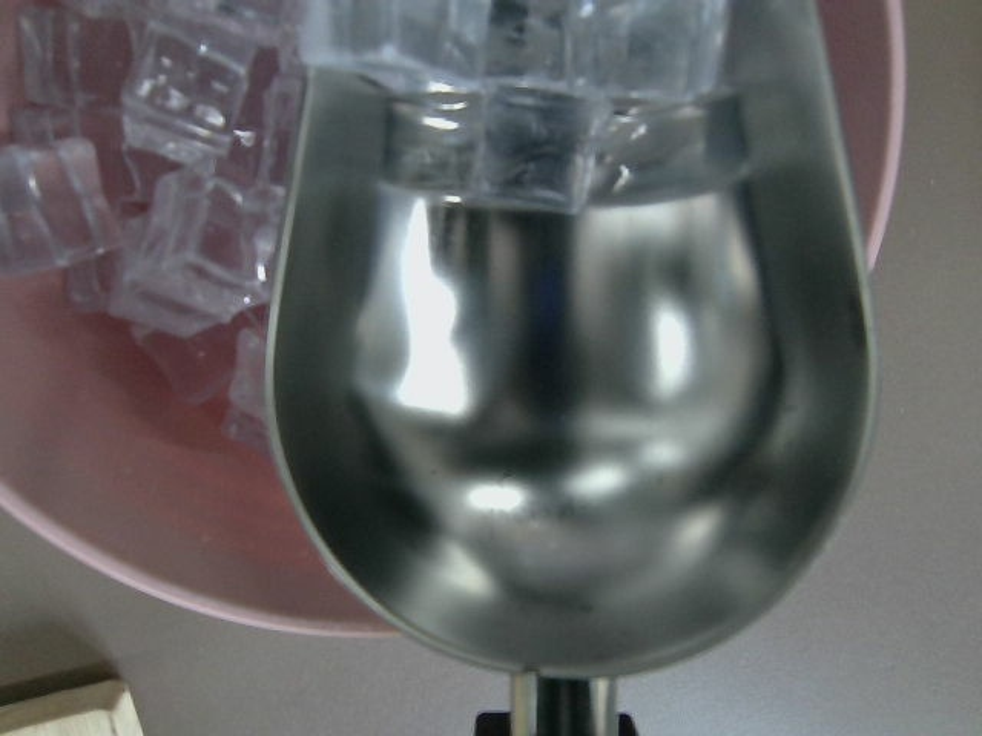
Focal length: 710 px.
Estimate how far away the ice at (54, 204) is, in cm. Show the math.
Real size ≈ 2.5 cm
Edges: (48, 145), (61, 266)
Size in the image = √((61 − 48)² + (266 − 145)²) = 122 px
Distance from the camera = focal length × real size ÷ size in the image = 710 × 2.5 ÷ 122 = 14.5 cm
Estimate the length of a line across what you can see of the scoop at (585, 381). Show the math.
Real size ≈ 10.5 cm
Edges: (271, 430), (870, 338)
Size in the image = √((870 − 271)² + (430 − 338)²) = 606 px
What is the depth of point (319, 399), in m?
0.131
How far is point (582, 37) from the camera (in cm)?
13.7
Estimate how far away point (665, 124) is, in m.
0.139
